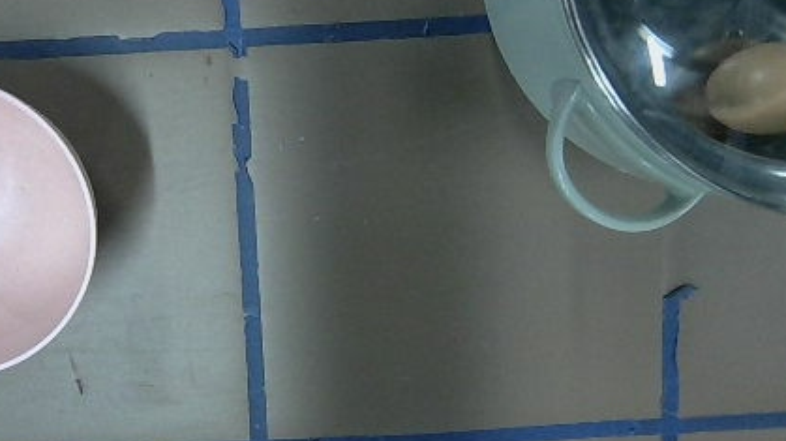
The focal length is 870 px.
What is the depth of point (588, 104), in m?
0.357
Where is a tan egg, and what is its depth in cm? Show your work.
Pixel: (775, 87)
Opposite edges: (772, 44), (772, 134)
Size in pixels = 134 - 44 = 90 px
True size ≈ 3.8 cm
Depth = focal length × true size / size in pixels = 870 × 3.8 / 90 = 36.7 cm
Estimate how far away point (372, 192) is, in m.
0.484
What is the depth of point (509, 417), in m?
0.507
